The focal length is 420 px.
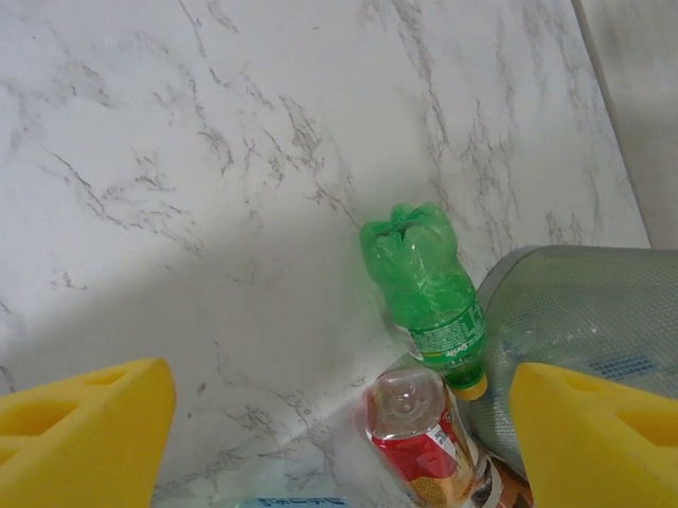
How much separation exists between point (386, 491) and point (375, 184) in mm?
245

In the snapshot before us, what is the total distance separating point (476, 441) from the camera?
0.376m

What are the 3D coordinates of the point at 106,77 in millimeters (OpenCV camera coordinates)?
(-111, -84, 197)

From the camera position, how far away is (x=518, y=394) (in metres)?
0.091

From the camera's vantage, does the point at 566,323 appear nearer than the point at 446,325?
No

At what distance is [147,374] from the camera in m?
0.084

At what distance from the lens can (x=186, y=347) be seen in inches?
9.10

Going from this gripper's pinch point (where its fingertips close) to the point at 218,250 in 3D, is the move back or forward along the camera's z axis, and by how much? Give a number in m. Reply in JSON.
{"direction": "forward", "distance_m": 0.141}

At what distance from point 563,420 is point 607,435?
0.039 ft

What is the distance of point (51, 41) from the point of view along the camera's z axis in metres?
0.184

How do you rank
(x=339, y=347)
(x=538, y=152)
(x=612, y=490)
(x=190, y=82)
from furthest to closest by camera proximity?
(x=538, y=152) > (x=339, y=347) > (x=190, y=82) > (x=612, y=490)

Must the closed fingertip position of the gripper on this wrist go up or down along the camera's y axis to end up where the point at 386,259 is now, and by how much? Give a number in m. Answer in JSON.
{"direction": "up", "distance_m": 0.025}

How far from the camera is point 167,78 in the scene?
212 mm

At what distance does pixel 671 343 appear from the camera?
0.818 feet

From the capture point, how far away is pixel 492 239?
381mm

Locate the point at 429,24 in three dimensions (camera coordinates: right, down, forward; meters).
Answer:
(0.070, -0.172, 0.311)

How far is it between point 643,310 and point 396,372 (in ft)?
0.559

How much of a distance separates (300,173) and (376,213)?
0.068 m

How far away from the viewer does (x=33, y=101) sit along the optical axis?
182mm

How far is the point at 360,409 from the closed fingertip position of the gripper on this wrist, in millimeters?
232

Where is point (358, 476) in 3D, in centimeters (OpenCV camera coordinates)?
(1.6, 17.2, 31.5)

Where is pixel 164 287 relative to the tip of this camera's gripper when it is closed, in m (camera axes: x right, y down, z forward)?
(-0.094, -0.011, 0.126)

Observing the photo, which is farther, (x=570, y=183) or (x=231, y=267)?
(x=570, y=183)

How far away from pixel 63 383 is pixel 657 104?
619mm

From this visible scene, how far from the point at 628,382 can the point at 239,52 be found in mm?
308

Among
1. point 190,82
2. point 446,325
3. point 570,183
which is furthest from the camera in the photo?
point 570,183

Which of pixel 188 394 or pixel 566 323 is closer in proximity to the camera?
pixel 188 394
